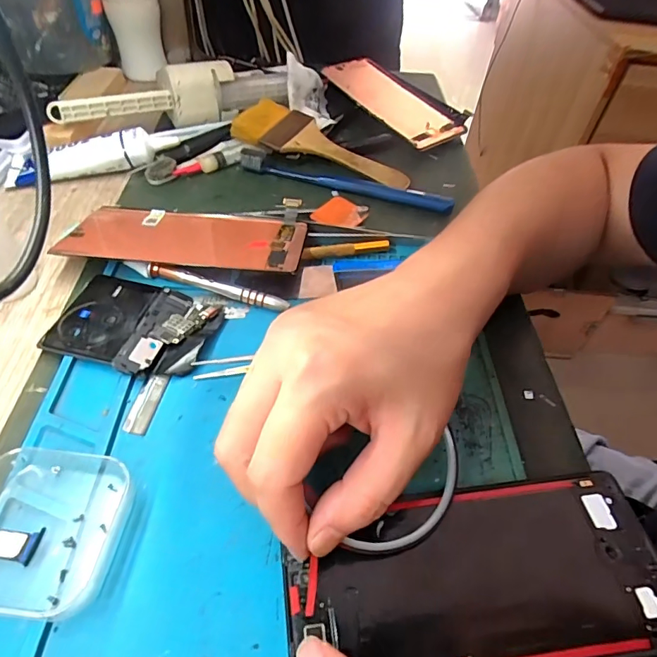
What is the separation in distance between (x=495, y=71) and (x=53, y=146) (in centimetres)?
99.7

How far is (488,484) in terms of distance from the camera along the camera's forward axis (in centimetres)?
22.8

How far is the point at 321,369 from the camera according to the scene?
0.532 feet

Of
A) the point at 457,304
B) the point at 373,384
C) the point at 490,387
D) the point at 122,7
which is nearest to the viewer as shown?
the point at 373,384

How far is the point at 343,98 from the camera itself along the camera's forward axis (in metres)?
0.471

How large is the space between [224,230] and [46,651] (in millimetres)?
251

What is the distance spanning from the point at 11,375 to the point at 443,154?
38.6 centimetres

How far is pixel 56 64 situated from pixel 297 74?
0.244 m

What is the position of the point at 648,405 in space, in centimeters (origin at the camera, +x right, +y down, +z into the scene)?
(82.7, 19.9, 119.0)

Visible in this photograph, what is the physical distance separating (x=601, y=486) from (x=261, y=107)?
39.0cm

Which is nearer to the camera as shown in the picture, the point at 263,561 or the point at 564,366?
the point at 263,561

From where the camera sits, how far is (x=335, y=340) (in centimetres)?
17.0

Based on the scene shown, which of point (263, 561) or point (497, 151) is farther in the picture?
point (497, 151)

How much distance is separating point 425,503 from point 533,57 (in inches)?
45.69

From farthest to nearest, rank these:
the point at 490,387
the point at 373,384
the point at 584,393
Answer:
the point at 584,393 → the point at 490,387 → the point at 373,384

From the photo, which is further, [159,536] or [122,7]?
[122,7]

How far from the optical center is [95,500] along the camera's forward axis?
0.207 metres

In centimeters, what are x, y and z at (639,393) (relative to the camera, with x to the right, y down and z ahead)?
(81.8, 17.0, 121.2)

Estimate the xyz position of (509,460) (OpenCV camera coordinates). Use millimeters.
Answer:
(94, 68, 238)

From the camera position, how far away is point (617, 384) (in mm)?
1222

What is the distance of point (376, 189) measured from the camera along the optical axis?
38.8 centimetres

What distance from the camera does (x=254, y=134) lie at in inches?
15.97

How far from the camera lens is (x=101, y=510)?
20.5 cm
